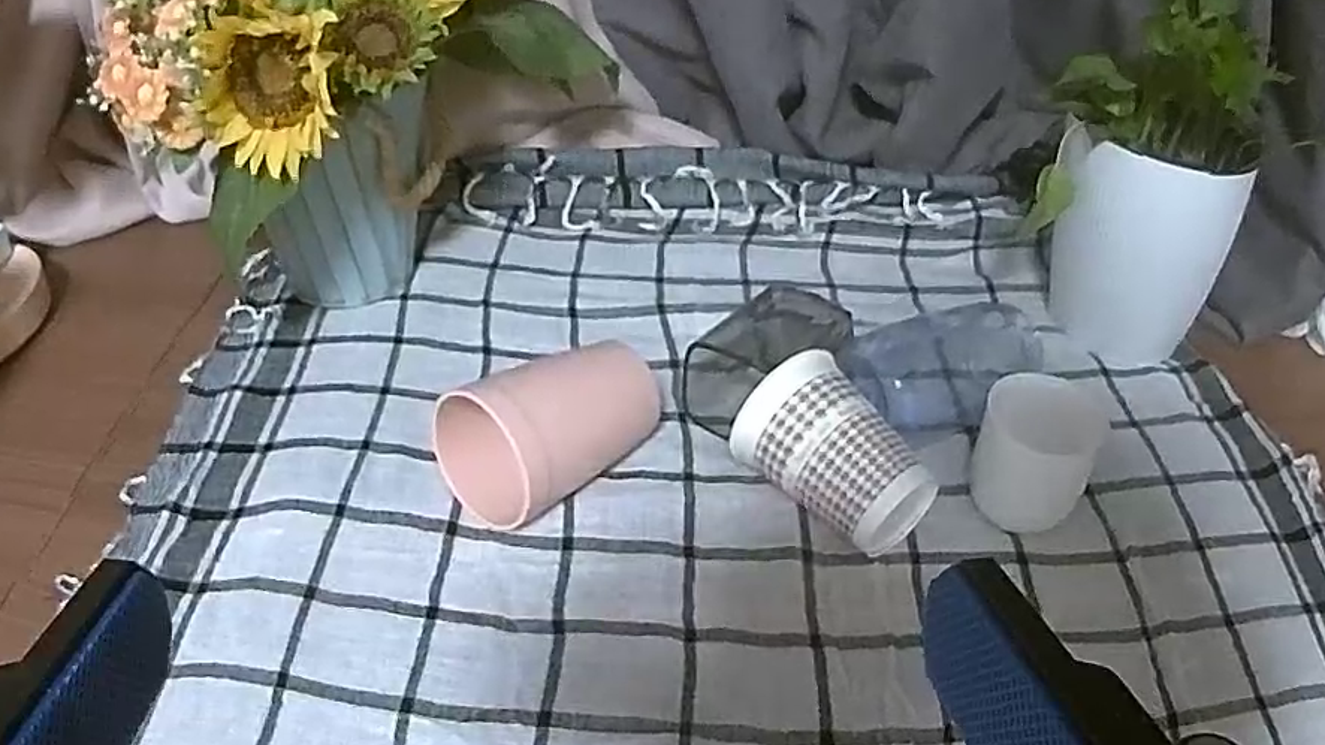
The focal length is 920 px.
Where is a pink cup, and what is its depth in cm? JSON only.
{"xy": [546, 431], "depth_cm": 42.6}
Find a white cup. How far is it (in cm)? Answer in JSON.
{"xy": [1040, 451], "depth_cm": 39.1}
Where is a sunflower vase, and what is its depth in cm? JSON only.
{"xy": [349, 219], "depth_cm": 58.7}
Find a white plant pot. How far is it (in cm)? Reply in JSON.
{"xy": [1149, 249], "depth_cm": 48.0}
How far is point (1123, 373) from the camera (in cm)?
52.3
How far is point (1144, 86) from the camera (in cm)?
46.0
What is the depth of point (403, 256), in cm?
63.8
